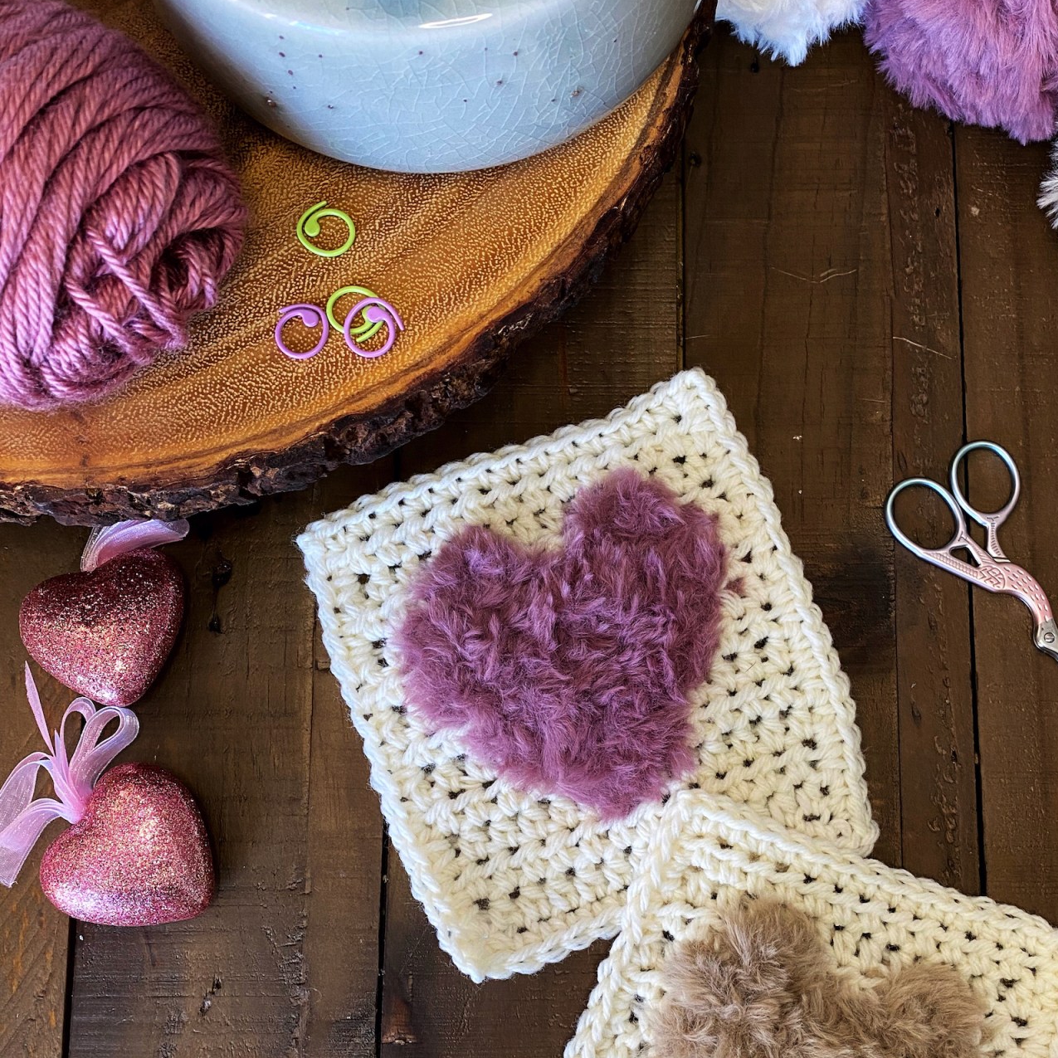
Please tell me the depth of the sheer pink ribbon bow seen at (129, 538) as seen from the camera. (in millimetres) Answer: Roughly 511 mm
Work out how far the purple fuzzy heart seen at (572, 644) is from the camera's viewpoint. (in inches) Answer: Roughly 19.3 in
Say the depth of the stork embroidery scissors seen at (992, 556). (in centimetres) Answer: Roughly 51.8 cm
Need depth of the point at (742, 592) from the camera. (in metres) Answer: Roughly 0.508 m
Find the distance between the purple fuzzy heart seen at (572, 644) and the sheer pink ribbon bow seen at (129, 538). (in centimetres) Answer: Roughly 14.5 cm
